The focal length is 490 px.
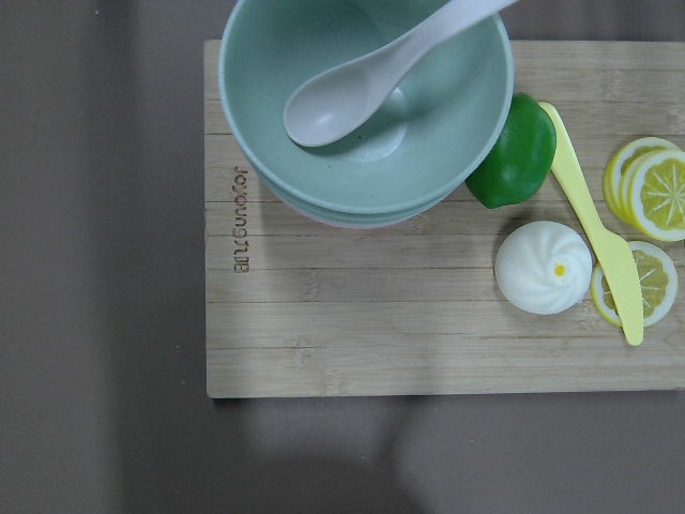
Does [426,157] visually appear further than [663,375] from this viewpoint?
No

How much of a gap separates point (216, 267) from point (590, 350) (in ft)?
0.845

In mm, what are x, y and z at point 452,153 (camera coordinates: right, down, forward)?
(54, -50, 245)

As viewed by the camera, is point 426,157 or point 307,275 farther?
point 307,275

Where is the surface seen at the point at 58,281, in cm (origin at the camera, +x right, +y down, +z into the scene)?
(-19.7, 1.8, 34.0)

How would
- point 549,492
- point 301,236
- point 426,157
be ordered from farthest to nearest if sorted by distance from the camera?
point 549,492
point 301,236
point 426,157

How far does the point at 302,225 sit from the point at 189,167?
8.9 centimetres

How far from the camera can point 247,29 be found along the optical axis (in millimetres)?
233

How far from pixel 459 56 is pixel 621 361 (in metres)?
0.232

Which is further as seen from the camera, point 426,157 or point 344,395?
point 344,395

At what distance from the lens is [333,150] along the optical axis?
272 mm

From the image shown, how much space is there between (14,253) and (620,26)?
45.1 centimetres

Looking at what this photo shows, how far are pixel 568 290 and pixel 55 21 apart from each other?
1.255 feet

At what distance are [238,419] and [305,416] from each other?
4.7cm

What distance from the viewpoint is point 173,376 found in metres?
0.343

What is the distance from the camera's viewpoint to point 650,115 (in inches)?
13.34

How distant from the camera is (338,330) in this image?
1.081ft

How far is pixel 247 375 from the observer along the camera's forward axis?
328 millimetres

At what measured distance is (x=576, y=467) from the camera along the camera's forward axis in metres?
0.349

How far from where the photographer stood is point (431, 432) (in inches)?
13.65

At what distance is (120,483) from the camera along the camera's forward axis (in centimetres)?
34.3

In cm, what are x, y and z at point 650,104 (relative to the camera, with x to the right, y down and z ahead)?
(21.0, -10.4, 33.9)

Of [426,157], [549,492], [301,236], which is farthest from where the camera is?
[549,492]
